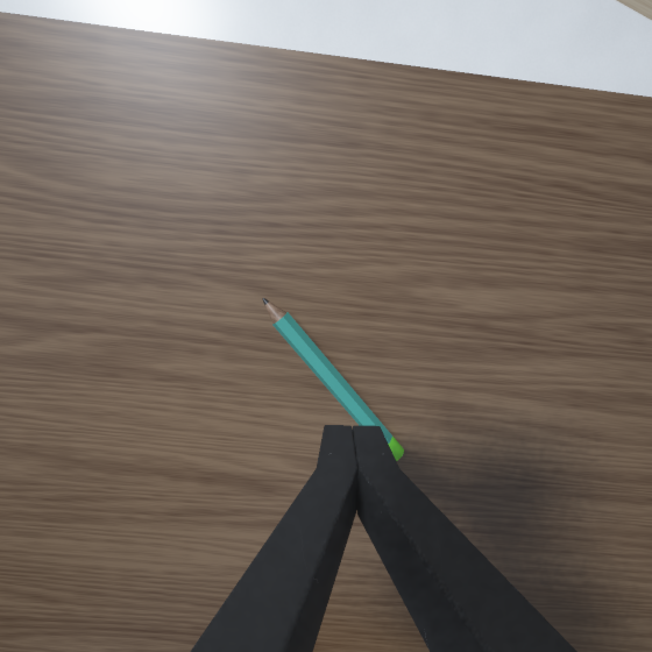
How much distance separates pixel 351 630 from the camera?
0.24m

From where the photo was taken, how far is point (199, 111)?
0.591 feet

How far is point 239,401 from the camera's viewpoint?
0.21m

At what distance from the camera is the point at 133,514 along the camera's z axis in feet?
0.72

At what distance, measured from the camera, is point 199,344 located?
0.20m

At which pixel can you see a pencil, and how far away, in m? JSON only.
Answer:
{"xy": [327, 373], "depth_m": 0.197}

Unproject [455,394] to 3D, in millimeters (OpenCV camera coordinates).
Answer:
(64, 34, 210)

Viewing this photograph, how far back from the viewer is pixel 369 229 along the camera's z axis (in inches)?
7.57

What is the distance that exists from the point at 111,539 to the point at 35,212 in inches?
6.56

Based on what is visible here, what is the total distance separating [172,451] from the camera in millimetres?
213

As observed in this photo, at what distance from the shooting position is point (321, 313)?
0.655ft

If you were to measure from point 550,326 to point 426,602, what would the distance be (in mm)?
164

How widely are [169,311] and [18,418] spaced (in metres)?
0.09

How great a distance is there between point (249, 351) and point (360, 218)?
0.08m

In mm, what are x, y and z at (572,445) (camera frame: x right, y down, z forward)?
(126, 61, 217)

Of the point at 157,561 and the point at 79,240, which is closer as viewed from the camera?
the point at 79,240

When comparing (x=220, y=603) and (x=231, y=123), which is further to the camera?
(x=220, y=603)
